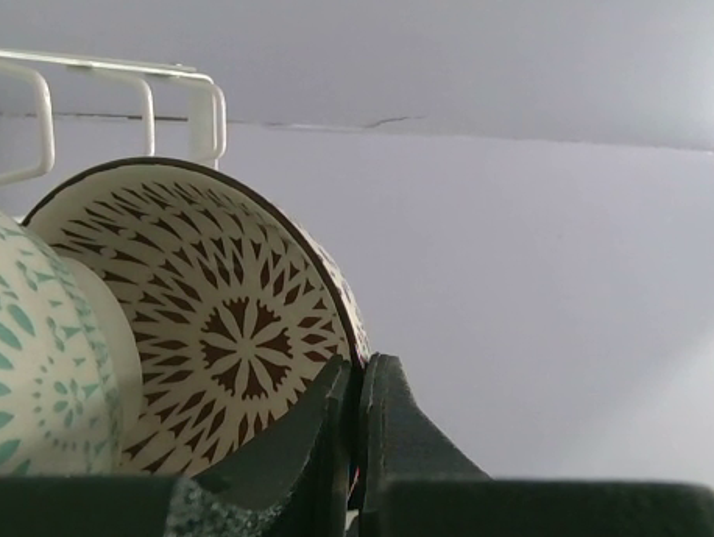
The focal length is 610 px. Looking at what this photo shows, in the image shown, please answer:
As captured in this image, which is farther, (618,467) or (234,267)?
(618,467)

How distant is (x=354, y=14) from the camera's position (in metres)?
0.517

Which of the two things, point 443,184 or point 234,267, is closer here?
point 234,267

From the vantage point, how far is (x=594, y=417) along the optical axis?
70.0cm

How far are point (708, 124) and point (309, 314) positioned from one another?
759 mm

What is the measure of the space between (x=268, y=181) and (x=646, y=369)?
0.504m

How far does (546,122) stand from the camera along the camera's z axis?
724 millimetres

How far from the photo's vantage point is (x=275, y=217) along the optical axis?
6.41 inches

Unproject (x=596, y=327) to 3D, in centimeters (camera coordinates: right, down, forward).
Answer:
(29.2, 7.1, 72.6)

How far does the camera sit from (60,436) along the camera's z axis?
0.373 feet

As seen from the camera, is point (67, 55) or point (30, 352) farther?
point (67, 55)

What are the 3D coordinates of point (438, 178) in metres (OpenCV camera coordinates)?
(0.098, -0.106, 0.730)

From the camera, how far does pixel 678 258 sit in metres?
0.769

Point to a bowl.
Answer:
(206,331)

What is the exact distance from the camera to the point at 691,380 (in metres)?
0.734

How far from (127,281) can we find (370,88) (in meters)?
0.496

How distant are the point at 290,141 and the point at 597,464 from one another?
51.5 centimetres

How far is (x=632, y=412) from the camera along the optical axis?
710mm
